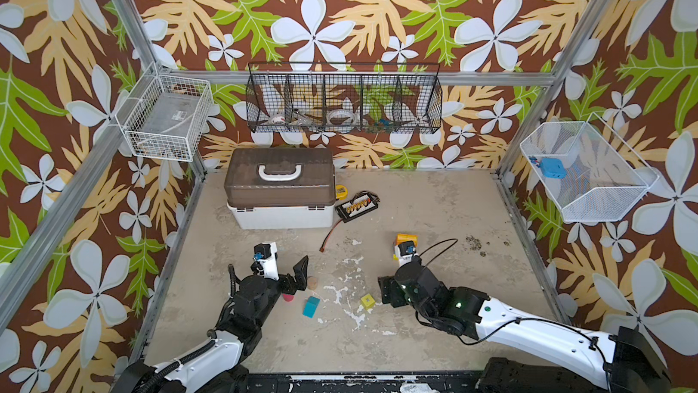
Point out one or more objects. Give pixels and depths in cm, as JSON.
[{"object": "white wire basket", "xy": [165, 118], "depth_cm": 87.0}, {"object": "black base rail", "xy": [418, 391], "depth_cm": 76.4}, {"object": "red black cable", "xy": [323, 248], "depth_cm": 101.0}, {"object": "white mesh basket", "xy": [588, 175], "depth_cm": 83.7}, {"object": "yellow green cube block", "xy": [367, 300], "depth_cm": 87.7}, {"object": "blue object in basket", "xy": [551, 168], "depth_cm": 87.2}]
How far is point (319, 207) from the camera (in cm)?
94.1
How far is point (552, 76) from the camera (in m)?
0.95
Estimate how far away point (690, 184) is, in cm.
59.2
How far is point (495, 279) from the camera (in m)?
0.94
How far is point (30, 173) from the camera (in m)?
0.56
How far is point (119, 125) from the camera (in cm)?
74.0
